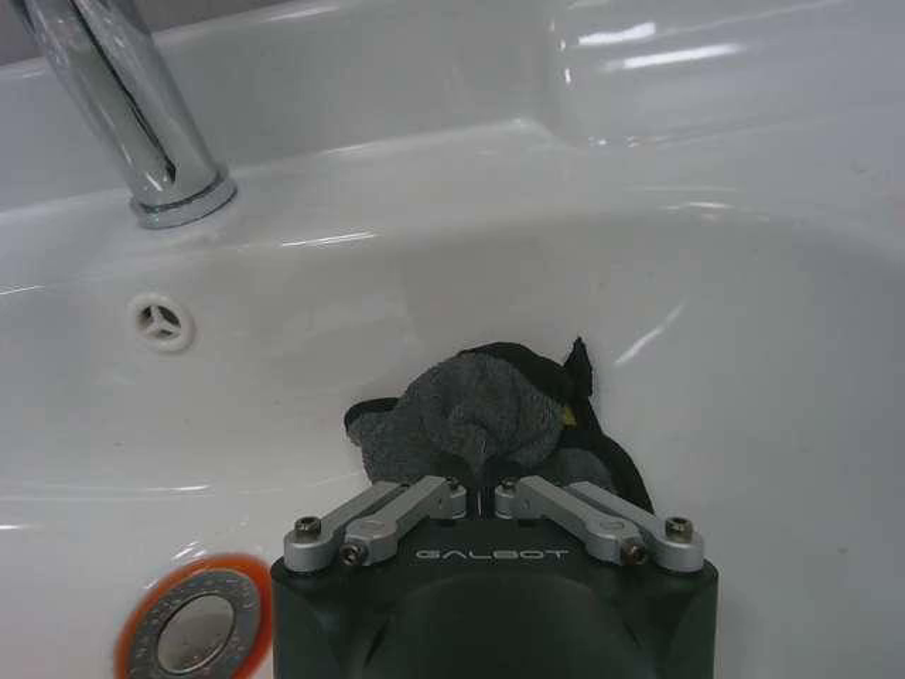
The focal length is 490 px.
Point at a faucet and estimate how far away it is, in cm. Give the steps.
Position in the image: (129, 113)
Edge pixels: (88, 120), (168, 72)
Size in the image = √((168 − 88)² + (120 − 72)²) = 93 px
Real size ≈ 4.1 cm
Depth = focal length × real size / size in the image = 490 × 4.1 / 93 = 21.6 cm
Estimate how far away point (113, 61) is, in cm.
20.7
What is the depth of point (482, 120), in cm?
26.0
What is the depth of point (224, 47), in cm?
22.1
